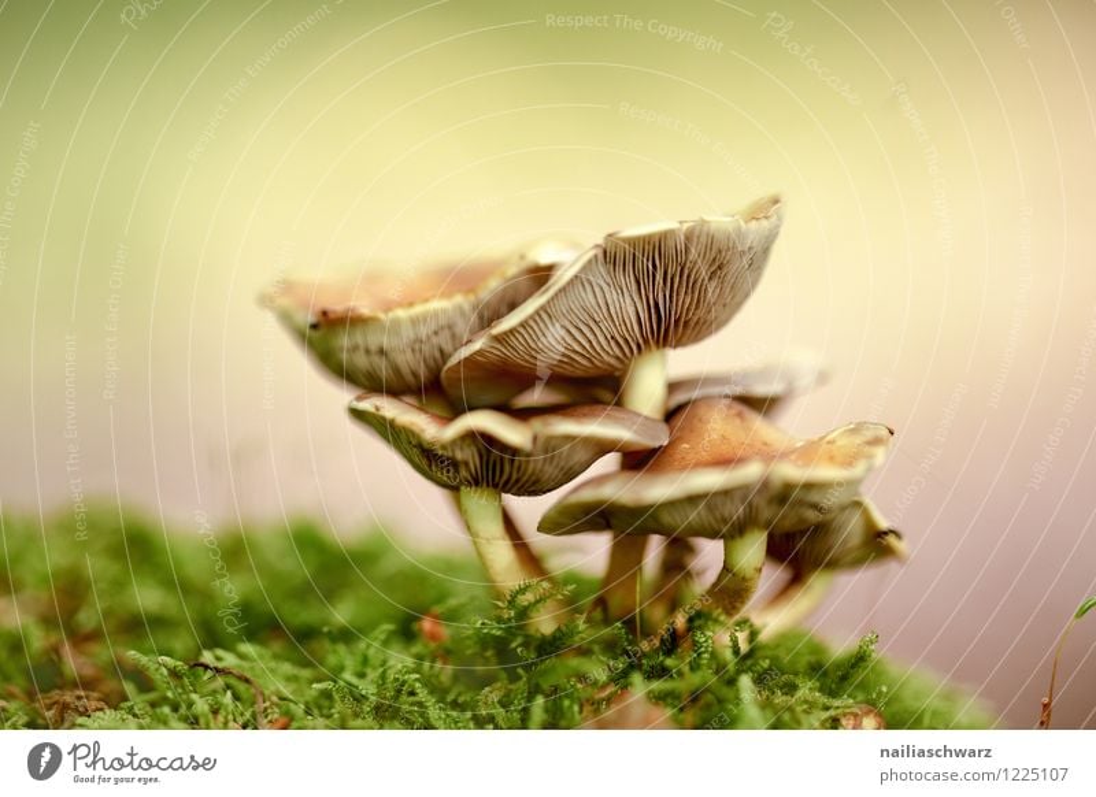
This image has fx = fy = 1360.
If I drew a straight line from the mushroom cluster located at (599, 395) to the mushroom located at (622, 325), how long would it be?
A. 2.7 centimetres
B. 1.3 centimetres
B
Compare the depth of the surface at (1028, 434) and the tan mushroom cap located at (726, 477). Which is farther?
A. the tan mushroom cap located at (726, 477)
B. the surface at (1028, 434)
B
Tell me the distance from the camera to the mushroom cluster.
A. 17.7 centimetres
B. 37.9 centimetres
A
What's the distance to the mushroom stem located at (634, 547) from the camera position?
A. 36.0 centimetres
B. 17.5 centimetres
B
